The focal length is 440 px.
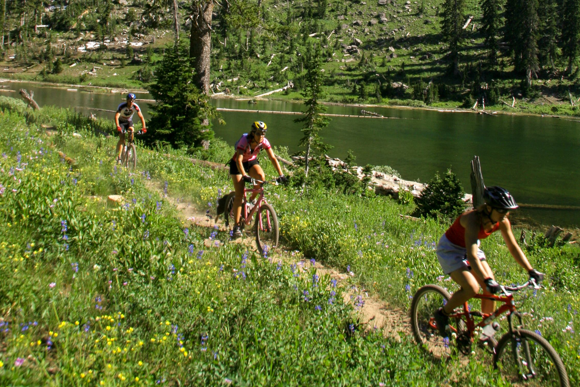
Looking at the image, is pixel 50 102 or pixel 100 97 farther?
pixel 100 97

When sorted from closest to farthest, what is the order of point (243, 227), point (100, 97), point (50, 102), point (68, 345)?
1. point (68, 345)
2. point (243, 227)
3. point (50, 102)
4. point (100, 97)

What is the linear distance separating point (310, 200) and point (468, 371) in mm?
6859

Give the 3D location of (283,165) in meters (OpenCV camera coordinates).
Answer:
(-0.31, -1.24, 19.68)

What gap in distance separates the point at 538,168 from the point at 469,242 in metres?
30.5

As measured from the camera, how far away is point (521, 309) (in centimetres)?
586

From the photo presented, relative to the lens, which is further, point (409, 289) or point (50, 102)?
point (50, 102)

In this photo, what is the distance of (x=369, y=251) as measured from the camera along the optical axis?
760 cm

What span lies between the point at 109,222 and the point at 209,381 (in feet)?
10.7

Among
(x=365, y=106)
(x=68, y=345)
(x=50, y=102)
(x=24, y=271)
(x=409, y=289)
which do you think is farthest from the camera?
(x=365, y=106)

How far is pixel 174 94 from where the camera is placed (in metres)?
16.2

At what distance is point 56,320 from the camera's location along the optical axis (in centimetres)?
352

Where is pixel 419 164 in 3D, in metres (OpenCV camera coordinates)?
(8.84, -2.01, 30.13)

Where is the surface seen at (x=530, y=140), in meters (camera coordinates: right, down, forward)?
(23.96, -5.33, 43.93)

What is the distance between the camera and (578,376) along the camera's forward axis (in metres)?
4.31

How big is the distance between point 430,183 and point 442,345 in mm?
11680

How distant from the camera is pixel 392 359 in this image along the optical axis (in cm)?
414

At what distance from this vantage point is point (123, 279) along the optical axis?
179 inches

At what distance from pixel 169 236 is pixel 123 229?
0.62 meters

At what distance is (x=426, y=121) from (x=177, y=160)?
159ft

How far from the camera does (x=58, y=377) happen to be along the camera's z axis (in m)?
2.82

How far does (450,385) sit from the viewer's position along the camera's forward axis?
14.0 ft

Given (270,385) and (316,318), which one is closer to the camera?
(270,385)
